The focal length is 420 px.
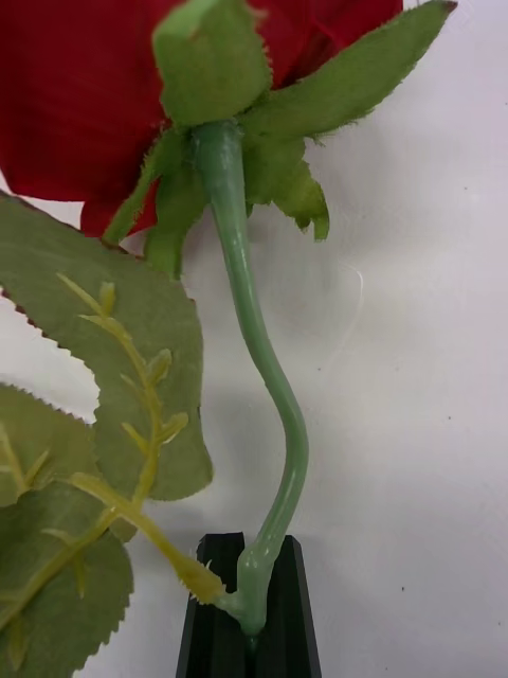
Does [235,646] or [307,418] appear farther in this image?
[307,418]

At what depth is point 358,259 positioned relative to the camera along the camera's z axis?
4.50 inches

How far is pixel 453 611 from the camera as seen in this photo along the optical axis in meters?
0.11

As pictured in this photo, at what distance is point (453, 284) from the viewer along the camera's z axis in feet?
0.37

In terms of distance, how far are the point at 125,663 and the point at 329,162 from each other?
149mm

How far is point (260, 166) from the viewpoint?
87 mm

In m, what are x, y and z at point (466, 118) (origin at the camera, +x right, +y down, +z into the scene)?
(0.060, -0.062, 0.115)

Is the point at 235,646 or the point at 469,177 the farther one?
the point at 469,177

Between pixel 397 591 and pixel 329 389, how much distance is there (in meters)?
0.06

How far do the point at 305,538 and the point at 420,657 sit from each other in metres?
0.04

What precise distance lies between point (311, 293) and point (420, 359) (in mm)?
35

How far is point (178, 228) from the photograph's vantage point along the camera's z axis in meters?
0.10

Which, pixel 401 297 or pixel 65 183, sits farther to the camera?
pixel 401 297

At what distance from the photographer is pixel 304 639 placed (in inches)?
2.98

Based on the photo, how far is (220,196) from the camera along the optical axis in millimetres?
77

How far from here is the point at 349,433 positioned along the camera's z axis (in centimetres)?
11.2

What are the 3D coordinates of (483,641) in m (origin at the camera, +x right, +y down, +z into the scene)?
(0.061, 0.080, 0.108)

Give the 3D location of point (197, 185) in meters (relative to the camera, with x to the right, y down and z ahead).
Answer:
(-0.011, -0.032, 0.087)

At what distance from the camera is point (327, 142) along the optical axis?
11.6 cm

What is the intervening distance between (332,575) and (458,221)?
4.03 inches

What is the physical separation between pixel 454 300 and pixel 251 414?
0.209ft
